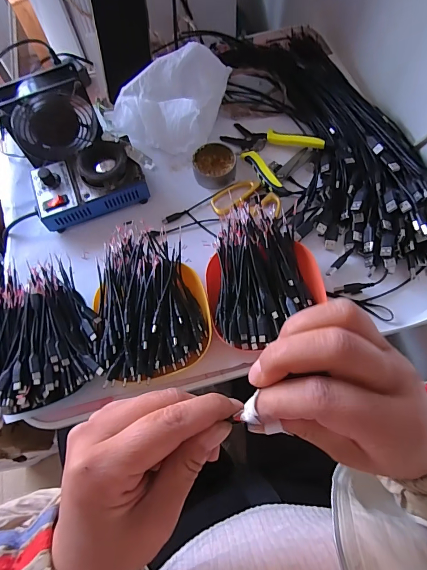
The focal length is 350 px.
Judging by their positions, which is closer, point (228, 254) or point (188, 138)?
point (228, 254)

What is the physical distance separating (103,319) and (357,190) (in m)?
0.364

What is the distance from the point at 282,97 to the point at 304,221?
0.734ft

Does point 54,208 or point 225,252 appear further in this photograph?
point 54,208

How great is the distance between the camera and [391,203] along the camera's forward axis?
44.3 cm

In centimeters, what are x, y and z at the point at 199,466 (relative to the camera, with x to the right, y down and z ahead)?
(-0.8, 9.7, 19.1)

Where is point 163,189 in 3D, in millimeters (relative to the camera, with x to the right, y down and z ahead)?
(-74, -143, 532)

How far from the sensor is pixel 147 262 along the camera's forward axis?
0.428 metres

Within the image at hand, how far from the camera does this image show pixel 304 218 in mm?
478

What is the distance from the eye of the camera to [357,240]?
462 mm

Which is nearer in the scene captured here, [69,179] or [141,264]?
[141,264]

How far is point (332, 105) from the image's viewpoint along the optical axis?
539 mm

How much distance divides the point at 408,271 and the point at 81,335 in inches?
15.93

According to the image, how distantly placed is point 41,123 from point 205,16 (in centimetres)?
36.1

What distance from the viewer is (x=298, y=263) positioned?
43.6cm

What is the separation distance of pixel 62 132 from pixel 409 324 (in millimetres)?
538

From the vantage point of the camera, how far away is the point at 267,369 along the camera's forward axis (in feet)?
0.551

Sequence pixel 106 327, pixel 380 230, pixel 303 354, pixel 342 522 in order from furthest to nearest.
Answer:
pixel 380 230, pixel 106 327, pixel 342 522, pixel 303 354

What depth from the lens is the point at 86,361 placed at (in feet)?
1.262

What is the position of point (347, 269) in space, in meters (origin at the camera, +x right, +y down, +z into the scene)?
(0.172, -0.019, 0.455)

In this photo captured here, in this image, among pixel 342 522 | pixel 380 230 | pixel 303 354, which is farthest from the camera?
pixel 380 230

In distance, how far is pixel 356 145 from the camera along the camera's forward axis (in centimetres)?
50.1

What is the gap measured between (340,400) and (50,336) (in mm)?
345
